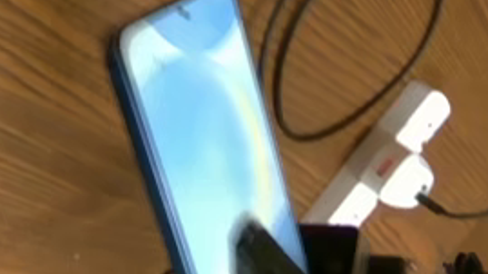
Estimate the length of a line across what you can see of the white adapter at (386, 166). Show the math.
Physical span ~ 6.5 cm
Opposite edges: (359, 145), (421, 193)
Span in the image = sqrt((421 - 359)**2 + (193 - 145)**2) = 78 px
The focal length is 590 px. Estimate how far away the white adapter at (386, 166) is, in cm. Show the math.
Depth = focal length * physical span / span in the image = 590 * 6.5 / 78 = 49.2 cm
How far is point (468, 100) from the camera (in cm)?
61.4
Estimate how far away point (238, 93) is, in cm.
21.7
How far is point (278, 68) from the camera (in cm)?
42.1
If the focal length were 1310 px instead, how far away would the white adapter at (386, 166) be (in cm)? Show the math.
Depth = focal length * physical span / span in the image = 1310 * 6.5 / 78 = 109.2 cm
